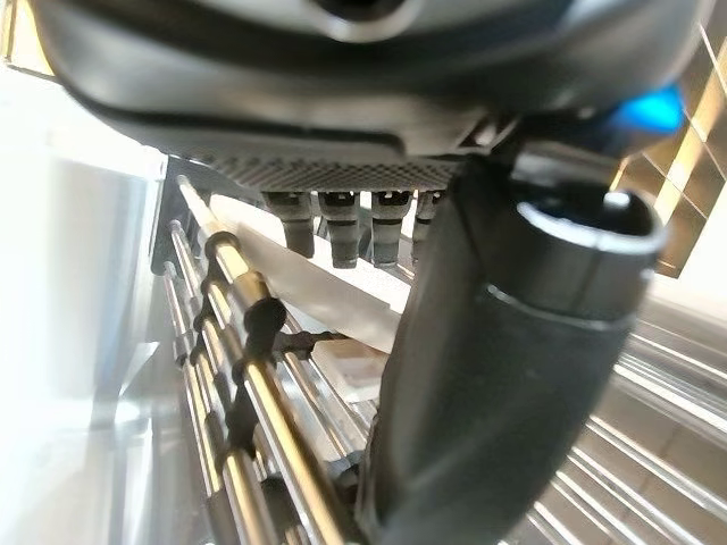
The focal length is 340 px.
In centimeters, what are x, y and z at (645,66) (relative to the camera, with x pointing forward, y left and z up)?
(4.5, -3.5, 2.9)

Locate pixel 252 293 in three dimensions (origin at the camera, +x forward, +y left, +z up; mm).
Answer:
(127, 45, -2)

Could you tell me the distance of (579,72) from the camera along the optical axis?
0.043 m

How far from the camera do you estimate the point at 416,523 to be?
0.241ft

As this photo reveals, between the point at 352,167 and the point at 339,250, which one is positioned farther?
the point at 339,250

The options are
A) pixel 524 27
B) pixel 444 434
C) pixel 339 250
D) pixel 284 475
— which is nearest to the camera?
pixel 524 27

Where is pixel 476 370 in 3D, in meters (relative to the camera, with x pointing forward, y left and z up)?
(0.058, -0.017, -0.014)

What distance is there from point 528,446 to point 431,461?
18 mm

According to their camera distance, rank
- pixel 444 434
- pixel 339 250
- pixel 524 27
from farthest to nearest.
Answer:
pixel 339 250
pixel 444 434
pixel 524 27

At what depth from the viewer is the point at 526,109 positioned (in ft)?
0.155

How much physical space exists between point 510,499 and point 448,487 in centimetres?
1.2

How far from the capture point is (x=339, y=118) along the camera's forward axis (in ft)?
0.155

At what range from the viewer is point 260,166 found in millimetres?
63

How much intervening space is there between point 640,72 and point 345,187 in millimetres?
55

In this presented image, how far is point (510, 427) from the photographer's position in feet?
0.197

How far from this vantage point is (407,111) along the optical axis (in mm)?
47

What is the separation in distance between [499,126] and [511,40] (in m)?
0.011

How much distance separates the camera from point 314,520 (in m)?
0.084

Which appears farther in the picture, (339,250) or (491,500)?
(339,250)

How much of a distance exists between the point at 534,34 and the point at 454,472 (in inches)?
2.72

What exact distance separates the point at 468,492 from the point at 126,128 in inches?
3.31

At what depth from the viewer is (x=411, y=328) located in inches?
2.65
